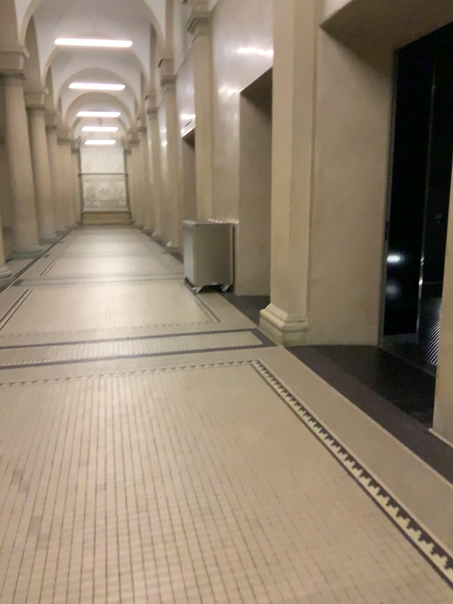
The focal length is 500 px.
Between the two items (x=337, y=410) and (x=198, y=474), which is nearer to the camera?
(x=198, y=474)

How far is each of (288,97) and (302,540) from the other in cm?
362

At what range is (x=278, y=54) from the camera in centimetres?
439

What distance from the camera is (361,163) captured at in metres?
4.31

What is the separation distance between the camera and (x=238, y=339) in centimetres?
476

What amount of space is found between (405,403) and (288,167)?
88.9 inches

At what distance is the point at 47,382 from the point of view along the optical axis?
148 inches

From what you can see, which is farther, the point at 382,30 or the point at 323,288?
the point at 323,288

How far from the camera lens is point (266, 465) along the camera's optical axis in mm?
2535

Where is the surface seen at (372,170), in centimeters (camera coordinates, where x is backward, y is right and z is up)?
(-433, 127, 109)

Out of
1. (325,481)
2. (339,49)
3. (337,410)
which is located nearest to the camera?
(325,481)

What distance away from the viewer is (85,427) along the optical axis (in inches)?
117

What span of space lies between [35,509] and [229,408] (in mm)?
1370

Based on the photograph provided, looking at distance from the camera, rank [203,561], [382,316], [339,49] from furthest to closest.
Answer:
1. [382,316]
2. [339,49]
3. [203,561]

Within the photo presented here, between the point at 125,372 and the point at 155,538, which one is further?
the point at 125,372

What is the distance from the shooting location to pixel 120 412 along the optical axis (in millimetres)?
3180

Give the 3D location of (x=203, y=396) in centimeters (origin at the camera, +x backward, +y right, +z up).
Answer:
(-344, -16, -69)

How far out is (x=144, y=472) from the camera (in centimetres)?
248

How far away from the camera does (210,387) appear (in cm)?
361

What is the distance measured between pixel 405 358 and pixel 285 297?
1177 millimetres

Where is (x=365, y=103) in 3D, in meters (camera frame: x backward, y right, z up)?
(-4.22, 1.18, 1.61)

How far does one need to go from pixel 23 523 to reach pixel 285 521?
1.09 m

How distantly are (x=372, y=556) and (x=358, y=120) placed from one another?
11.4 feet
